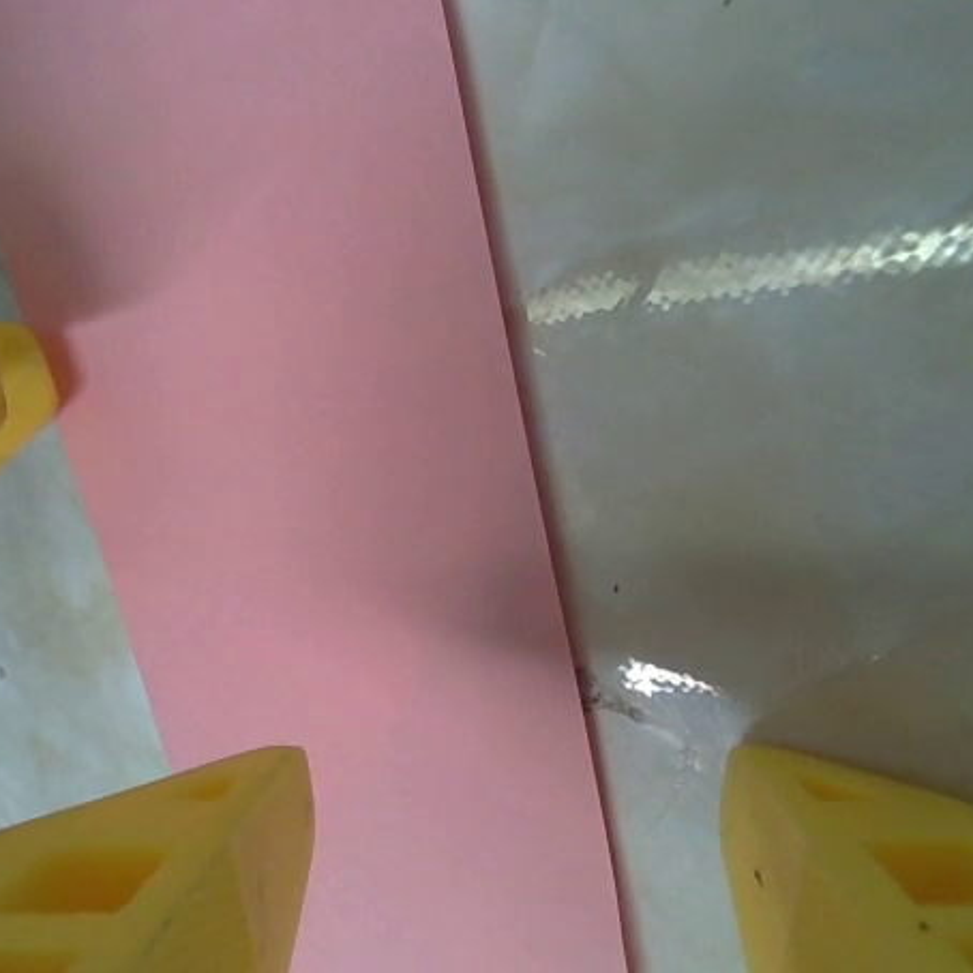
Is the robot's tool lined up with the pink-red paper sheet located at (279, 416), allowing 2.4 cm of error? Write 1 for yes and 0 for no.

0

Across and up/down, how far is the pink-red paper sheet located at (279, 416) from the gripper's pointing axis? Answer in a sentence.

To line the gripper up with the pink-red paper sheet located at (279, 416) in its own frame, it should move 3.5 cm to the left and 2.6 cm up.

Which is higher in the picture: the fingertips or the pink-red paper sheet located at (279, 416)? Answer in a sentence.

In the picture, the pink-red paper sheet located at (279, 416) appears higher than the fingertips.

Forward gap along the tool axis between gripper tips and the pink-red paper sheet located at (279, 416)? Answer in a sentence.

The pink-red paper sheet located at (279, 416) lies ahead of the gripper tips, along the gripper axis, by 4.5 cm.

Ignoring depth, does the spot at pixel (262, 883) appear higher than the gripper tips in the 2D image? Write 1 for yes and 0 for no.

0.

